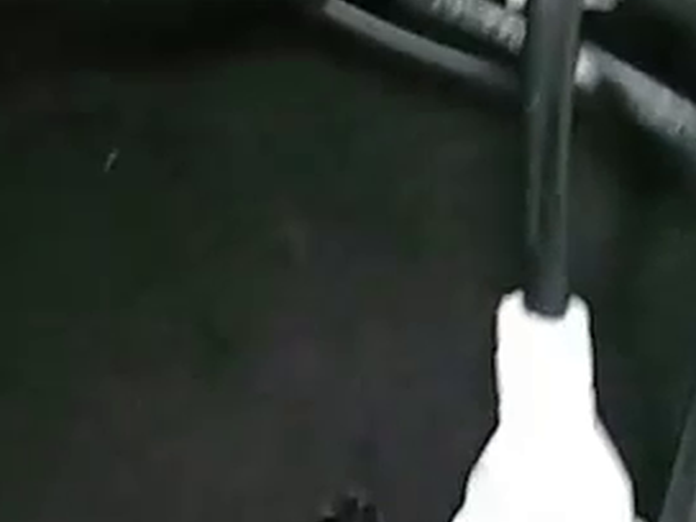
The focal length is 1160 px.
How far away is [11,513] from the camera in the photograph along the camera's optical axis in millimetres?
155

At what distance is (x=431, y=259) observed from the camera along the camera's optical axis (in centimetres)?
14.0

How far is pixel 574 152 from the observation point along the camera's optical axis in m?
0.14

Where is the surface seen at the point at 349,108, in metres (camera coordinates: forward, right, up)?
(0.136, 0.000, 0.017)

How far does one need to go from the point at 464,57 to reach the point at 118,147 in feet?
0.14

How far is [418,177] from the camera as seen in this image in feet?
0.45

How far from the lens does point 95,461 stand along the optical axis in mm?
152

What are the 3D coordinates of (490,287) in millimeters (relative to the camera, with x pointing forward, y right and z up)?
(141, 17, -3)

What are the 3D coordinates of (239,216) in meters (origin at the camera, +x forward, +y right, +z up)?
(0.141, -0.013, 0.005)

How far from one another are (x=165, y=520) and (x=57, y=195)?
4.4cm

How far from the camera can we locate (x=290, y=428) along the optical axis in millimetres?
148

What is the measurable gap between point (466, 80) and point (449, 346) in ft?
0.11

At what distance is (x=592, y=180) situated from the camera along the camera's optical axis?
13.6cm

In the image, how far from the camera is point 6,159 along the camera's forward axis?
14.1 cm

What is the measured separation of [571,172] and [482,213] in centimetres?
1.2

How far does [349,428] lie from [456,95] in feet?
0.14

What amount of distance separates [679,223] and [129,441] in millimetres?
74

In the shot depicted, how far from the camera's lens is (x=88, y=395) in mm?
149
